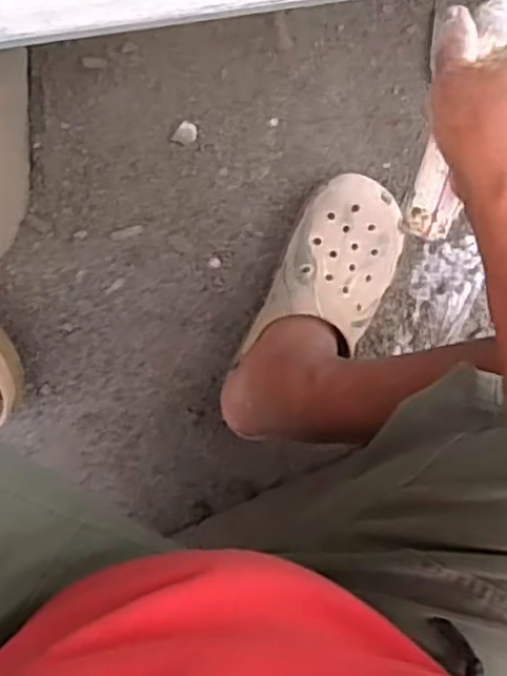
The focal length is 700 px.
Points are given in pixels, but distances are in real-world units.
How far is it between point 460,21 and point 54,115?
0.42 m

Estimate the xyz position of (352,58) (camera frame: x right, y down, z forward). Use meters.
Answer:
(0.102, -0.286, 0.671)

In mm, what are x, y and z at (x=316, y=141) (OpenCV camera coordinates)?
(65, -207, 705)

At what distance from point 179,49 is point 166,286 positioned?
9.75 inches

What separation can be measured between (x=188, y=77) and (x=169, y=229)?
0.16 metres

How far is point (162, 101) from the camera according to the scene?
67.0 centimetres

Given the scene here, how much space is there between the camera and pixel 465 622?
47.7cm

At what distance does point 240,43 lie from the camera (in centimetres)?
65.2

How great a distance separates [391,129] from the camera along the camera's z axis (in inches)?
27.98

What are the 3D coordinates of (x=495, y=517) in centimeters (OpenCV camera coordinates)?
(14.9, 10.2, 48.0)

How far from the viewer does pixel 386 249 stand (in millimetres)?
701

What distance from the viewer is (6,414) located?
741 mm

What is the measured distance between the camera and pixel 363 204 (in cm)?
67.6

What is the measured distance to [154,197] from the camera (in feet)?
2.31

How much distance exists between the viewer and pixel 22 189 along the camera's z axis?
2.219 ft

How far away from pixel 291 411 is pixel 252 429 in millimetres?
52

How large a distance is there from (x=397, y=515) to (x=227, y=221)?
0.33 meters
